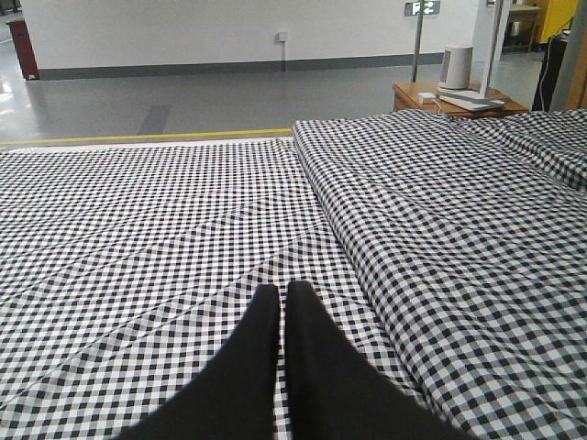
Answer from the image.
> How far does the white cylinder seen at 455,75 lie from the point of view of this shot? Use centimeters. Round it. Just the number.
191
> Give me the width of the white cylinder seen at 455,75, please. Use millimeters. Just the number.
109
